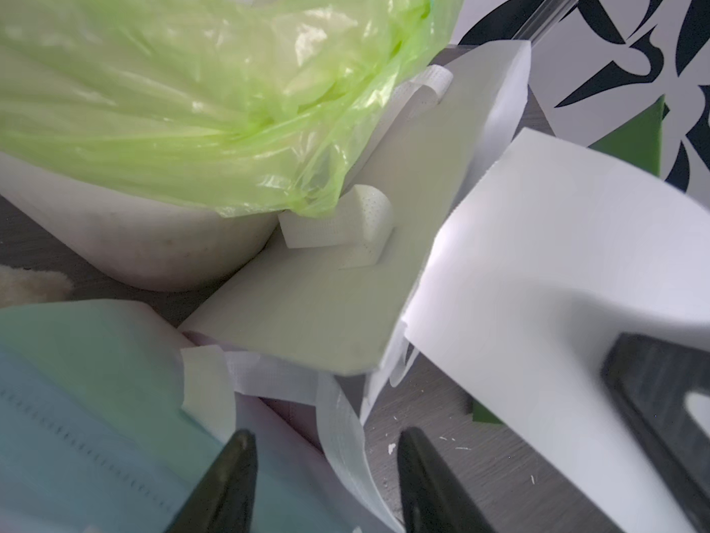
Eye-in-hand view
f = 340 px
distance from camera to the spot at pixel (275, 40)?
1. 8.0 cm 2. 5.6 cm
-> 1
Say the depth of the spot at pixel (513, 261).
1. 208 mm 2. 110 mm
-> 2
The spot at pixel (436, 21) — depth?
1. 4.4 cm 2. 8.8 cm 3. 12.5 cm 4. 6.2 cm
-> 3
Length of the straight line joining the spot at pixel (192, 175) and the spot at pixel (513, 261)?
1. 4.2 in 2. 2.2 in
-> 1
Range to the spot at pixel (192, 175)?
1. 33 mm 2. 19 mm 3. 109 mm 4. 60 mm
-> 3
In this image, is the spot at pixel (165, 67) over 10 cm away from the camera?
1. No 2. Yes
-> 1
